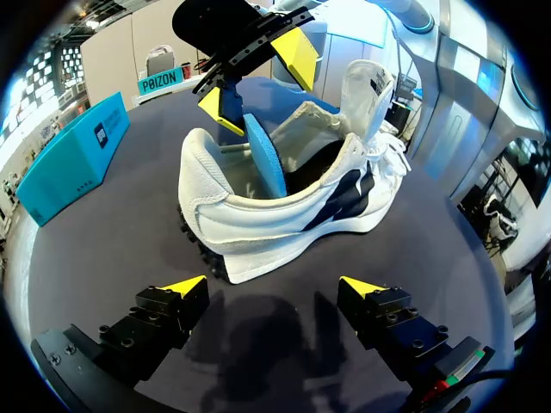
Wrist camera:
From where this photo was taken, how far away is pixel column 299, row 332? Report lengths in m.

roughly 0.130 m

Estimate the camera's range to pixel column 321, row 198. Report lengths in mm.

roughly 120 mm

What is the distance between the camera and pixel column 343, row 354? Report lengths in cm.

roughly 11.4 cm

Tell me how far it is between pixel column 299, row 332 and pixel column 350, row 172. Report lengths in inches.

roughly 5.5 in

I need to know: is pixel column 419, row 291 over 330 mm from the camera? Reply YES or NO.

NO

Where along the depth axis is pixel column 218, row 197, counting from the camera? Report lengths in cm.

roughly 9.6 cm

